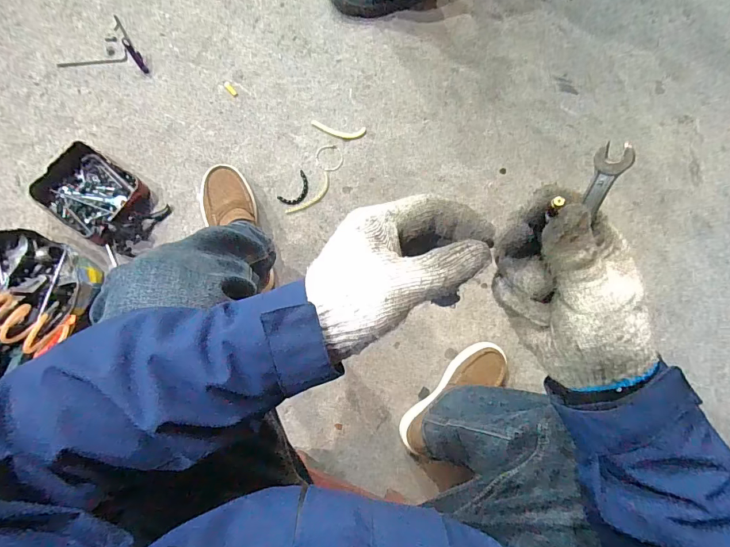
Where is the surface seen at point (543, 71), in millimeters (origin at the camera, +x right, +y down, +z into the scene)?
(431, -488, 994)

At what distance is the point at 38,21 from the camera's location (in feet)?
2.588

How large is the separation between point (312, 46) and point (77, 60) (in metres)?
0.482

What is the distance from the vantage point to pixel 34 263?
73.5 centimetres

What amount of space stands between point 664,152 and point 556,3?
1.488ft

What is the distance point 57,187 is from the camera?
2.502ft

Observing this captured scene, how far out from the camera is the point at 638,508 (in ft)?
0.926

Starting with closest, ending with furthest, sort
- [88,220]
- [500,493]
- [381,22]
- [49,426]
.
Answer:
[49,426] → [500,493] → [88,220] → [381,22]

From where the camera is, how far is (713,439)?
0.937ft

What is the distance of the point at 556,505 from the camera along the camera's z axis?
381 mm

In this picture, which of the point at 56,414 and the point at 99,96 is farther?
the point at 99,96

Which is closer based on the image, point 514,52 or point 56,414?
point 56,414

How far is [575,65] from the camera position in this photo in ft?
3.291

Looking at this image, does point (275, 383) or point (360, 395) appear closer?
point (275, 383)

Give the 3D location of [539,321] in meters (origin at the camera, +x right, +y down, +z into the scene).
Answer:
(0.123, 0.034, 0.285)

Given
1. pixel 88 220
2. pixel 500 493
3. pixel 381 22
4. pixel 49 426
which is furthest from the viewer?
pixel 381 22

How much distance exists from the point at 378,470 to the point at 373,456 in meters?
0.030

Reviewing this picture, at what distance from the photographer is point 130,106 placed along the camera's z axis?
82.1cm

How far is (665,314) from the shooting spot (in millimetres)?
958

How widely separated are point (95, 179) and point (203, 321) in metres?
0.709

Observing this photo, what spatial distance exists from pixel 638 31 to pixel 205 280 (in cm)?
125.0

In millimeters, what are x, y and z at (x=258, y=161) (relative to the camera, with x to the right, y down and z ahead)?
(-232, -240, 858)

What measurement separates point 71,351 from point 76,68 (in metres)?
0.808
